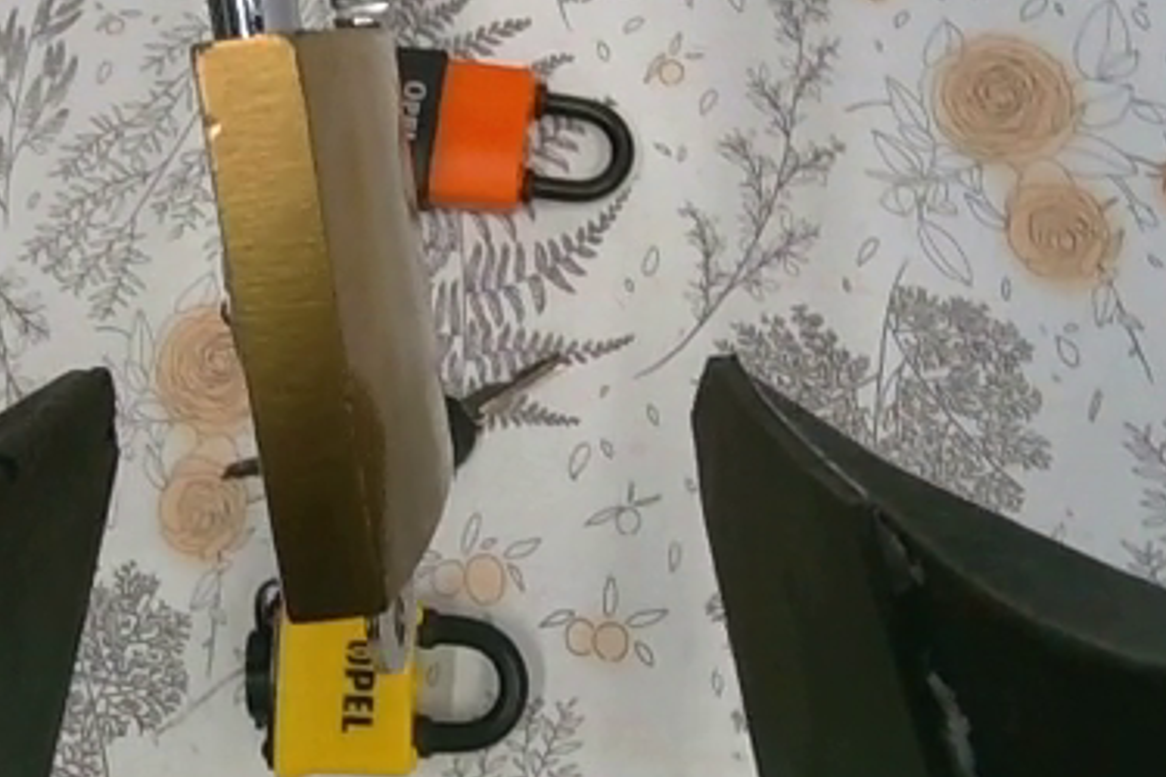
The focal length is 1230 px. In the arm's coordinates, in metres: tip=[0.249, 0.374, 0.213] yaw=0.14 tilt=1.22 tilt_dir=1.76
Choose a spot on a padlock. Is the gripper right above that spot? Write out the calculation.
Padlock: pixel (337, 716)
Spot straight below the gripper: (406, 397)
Gap right in the image ≈ -0.043 m
Gap up in the image ≈ -0.041 m
Image right, in the arm's axes = (cos(yaw), sin(yaw)) = (cos(0.14), sin(0.14)) = (0.990, 0.140)
Image up, in the arm's axes = (-sin(yaw), cos(yaw)) = (-0.140, 0.990)
Move = gap right * image right + gap up * image up = -0.043 * (0.990, 0.140) + (-0.041) * (-0.140, 0.990) = (-0.037, -0.047) m
New position = tip + move = (0.249, 0.374) + (-0.037, -0.047) = (0.212, 0.327) m
Distance to move = sqrt((-0.037)^2 + (-0.047)^2) = 0.060 m
Lined up (within 0.02 m)? 0.060 >= 0.02, so no
